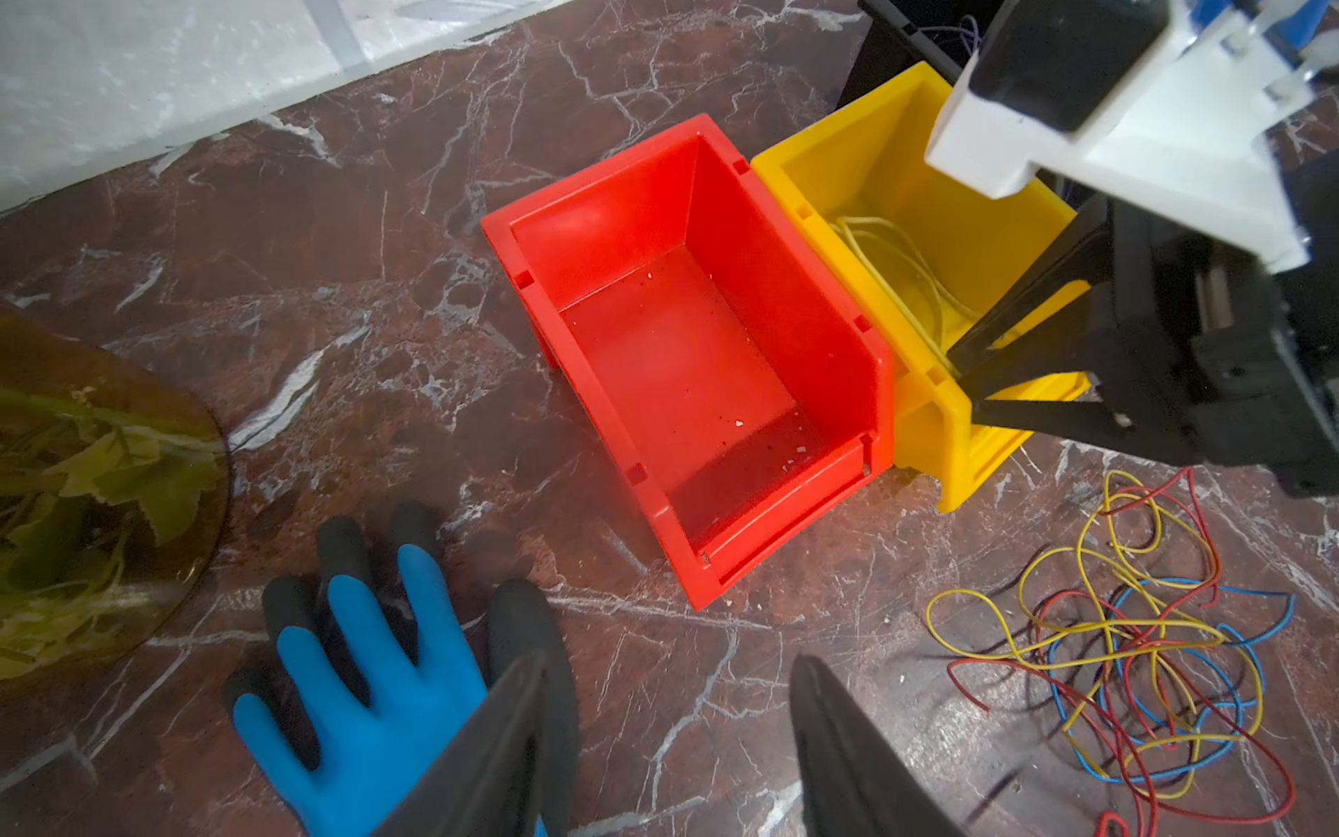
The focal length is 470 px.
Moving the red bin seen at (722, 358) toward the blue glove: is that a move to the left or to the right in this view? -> left
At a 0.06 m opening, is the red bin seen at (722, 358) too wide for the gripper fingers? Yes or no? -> yes
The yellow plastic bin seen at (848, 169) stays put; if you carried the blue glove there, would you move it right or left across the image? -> right
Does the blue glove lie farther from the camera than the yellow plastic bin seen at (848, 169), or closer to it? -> closer
